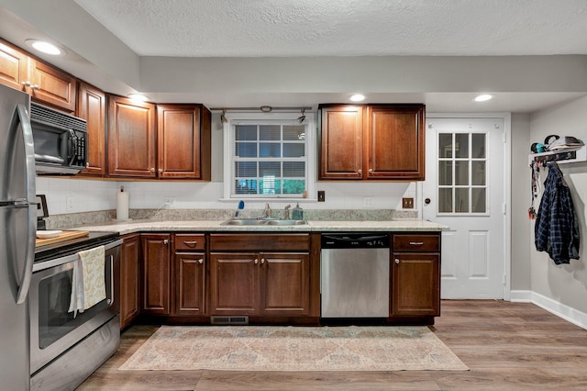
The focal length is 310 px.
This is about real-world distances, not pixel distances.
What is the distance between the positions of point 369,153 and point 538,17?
154 cm

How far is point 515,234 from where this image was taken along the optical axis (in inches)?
137

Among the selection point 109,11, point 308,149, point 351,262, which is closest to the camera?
point 109,11

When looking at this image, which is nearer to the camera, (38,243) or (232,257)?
(38,243)

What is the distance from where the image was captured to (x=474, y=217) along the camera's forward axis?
3.51 meters

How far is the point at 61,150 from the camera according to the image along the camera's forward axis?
1967mm

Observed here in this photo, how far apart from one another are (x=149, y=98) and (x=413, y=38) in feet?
7.82

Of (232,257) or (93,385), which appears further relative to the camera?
(232,257)

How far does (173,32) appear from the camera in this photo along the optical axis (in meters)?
2.35

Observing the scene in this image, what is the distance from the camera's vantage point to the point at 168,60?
9.02 feet

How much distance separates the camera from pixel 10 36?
1803mm

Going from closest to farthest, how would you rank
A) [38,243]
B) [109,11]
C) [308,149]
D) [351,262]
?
[38,243] → [109,11] → [351,262] → [308,149]

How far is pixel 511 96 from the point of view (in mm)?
2834

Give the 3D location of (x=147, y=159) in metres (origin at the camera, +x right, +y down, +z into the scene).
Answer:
(-1.43, -0.36, 3.03)

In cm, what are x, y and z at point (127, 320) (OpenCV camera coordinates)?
(-138, 104, 256)

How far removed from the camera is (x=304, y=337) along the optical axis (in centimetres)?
257

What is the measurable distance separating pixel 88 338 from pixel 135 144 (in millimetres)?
1708

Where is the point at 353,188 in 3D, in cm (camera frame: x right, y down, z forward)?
(67, -8, 342)

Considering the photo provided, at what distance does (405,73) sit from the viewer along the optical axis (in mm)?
2727

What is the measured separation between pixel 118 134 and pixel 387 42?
2.49 meters

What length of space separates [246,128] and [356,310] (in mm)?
2213

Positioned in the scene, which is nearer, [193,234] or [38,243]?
[38,243]

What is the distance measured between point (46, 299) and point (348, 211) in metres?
2.63
